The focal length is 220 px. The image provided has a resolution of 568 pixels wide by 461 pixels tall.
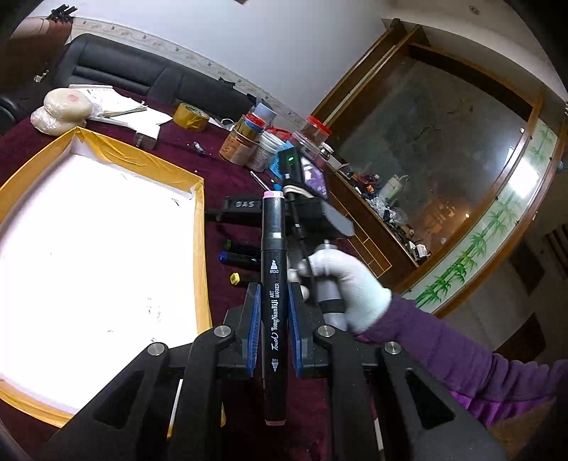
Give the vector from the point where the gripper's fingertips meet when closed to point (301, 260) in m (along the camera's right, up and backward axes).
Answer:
(0.030, 0.007, -0.096)

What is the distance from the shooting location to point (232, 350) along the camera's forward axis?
7.2 cm

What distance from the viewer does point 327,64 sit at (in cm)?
149.7

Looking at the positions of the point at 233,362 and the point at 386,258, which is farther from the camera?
the point at 386,258

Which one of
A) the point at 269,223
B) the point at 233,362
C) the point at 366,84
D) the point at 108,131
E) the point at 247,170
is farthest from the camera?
the point at 366,84

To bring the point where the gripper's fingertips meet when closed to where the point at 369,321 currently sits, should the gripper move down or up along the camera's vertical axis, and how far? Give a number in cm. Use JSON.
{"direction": "down", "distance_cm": 6.3}

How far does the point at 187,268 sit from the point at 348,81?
195.9 cm

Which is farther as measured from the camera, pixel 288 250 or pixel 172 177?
pixel 172 177

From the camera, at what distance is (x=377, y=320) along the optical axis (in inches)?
8.35

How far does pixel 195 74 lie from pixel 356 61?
1.504 metres

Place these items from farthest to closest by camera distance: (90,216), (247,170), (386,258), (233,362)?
(386,258) → (247,170) → (90,216) → (233,362)

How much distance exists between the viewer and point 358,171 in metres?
1.466

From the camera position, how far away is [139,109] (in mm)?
418

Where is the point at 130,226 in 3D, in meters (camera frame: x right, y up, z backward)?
(-0.159, 0.008, -0.207)

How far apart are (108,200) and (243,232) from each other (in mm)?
214

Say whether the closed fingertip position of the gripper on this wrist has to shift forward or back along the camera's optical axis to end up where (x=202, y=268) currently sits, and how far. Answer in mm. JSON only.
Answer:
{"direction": "forward", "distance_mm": 58}

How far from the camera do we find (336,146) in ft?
5.341

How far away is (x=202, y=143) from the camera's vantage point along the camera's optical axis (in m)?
0.519

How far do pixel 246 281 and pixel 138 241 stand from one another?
135mm

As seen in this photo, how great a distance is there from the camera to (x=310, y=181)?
0.240 meters

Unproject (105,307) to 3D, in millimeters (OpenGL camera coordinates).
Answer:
(-137, -61, -133)

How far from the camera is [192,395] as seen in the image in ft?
0.153

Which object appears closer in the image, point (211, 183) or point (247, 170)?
point (211, 183)

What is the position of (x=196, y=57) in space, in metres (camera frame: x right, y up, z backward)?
(-0.564, 1.295, -1.153)

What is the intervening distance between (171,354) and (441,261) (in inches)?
48.54

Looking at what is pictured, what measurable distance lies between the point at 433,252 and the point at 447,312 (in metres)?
0.343

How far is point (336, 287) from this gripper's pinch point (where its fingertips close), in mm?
108
